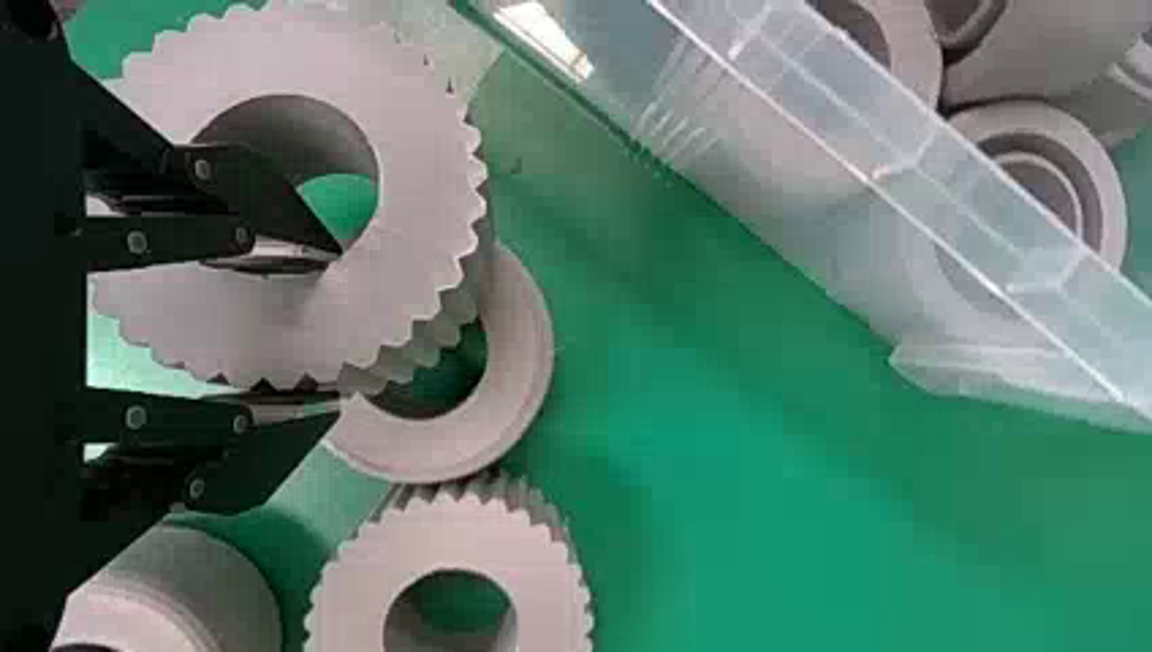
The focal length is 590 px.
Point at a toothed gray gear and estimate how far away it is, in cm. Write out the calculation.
Position in the image: (476, 525)
Opposite edges: (332, 562), (577, 562)
Span in the image = 577 - 332 = 245 px
Physical span ≈ 8.8 cm
Distance = focal length * physical span / span in the image = 590 * 8.8 / 245 = 21.2 cm
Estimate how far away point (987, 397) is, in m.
0.253
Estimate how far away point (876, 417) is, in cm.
28.2
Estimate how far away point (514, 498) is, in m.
0.227
